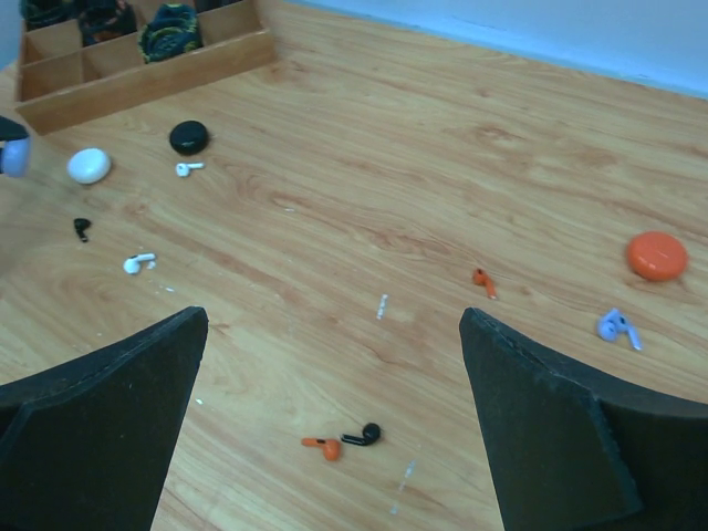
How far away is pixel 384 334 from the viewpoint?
0.398 m

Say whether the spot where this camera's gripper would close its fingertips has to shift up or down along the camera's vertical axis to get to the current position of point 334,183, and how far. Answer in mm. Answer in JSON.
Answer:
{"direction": "up", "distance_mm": 111}

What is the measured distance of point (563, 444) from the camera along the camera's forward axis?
0.081m

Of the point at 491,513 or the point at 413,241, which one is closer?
the point at 491,513

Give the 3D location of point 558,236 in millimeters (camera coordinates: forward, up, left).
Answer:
(432, 27, -209)

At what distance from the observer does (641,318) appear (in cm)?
38.2

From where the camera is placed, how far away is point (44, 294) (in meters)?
0.456

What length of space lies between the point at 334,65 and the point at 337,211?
0.255 meters

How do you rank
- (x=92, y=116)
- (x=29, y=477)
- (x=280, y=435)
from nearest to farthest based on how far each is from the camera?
(x=29, y=477), (x=280, y=435), (x=92, y=116)

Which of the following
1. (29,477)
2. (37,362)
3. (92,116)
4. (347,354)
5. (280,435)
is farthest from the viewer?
(92,116)

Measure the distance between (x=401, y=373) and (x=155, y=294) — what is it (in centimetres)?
26.3

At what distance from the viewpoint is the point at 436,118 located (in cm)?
53.0

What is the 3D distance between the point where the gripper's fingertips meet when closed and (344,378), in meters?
0.247

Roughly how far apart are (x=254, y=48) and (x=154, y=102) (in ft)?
0.527

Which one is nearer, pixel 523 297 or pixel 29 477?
pixel 29 477

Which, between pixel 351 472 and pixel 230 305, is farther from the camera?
pixel 230 305

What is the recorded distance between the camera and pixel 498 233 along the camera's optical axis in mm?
440

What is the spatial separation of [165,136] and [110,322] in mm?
261

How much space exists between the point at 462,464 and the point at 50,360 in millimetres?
397

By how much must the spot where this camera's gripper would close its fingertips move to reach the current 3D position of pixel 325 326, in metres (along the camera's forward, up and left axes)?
(0.259, -0.041, 0.017)

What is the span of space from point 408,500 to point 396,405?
2.84 inches

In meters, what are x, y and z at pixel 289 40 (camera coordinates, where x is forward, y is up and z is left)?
(0.642, 0.334, 0.092)

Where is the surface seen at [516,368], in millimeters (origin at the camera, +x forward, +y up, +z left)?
(103, -26, -40)

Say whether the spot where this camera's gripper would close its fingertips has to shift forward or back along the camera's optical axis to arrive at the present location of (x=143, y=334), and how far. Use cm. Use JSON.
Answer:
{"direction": "back", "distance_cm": 3.5}

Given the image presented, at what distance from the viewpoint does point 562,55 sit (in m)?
0.571

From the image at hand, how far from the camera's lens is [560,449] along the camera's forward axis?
3.22 inches

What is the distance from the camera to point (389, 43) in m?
0.615
